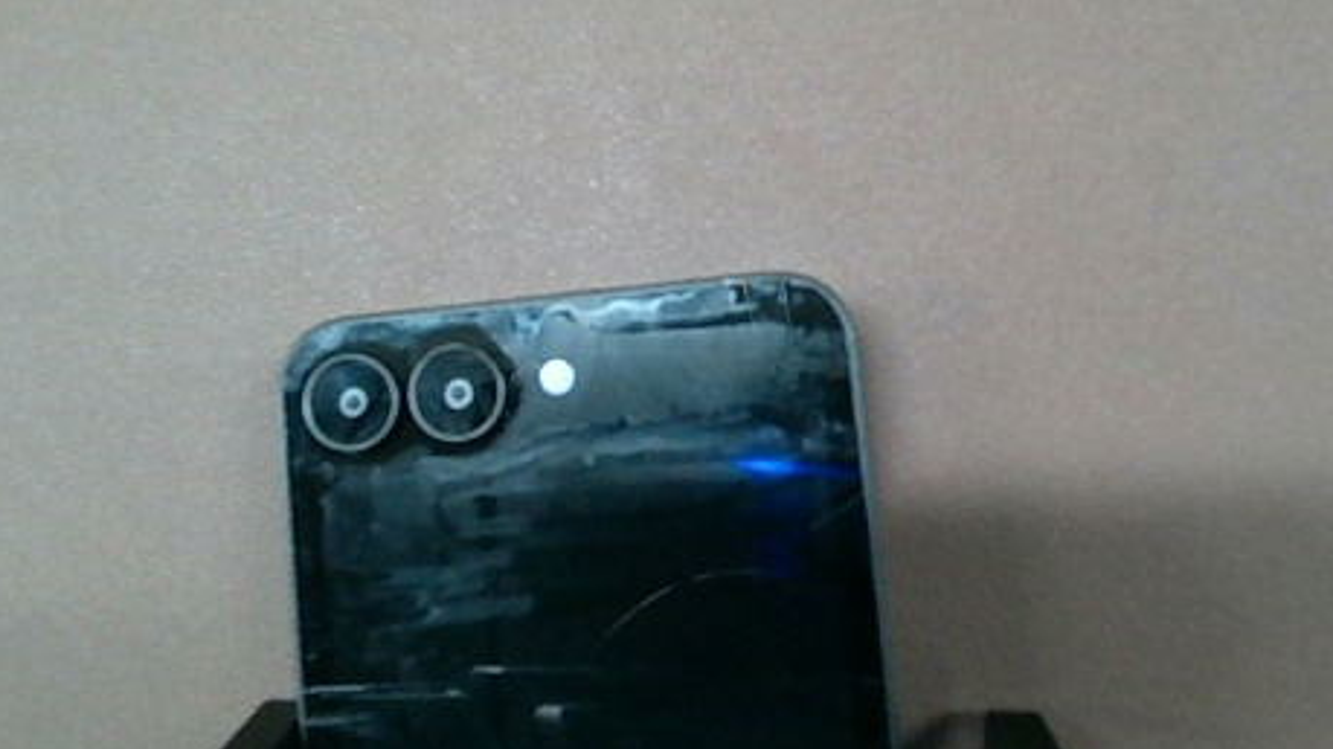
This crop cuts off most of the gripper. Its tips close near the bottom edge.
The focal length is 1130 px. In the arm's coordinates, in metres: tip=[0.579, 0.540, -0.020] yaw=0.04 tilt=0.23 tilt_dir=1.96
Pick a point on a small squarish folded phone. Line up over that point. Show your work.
Small squarish folded phone: at (588, 645)
Where the gripper would land: (662, 735)
Offset right in the image ≈ -0.004 m
Offset up in the image ≈ 0.019 m
Image right, in the arm's axes = (cos(yaw), sin(yaw)) = (cos(0.04), sin(0.04)) = (0.999, 0.040)
Image up, in the arm's axes = (-sin(yaw), cos(yaw)) = (-0.040, 0.999)
Move = offset right * image right + offset up * image up = -0.004 * (0.999, 0.040) + 0.019 * (-0.040, 0.999) = (-0.005, 0.019) m
New position = tip + move = (0.579, 0.540) + (-0.005, 0.019) = (0.574, 0.559) m
Distance to move = sqrt((-0.005)^2 + 0.019^2) = 0.01965 m
Lined up already (within 0.02 m)? 0.01965 < 0.02, so yes
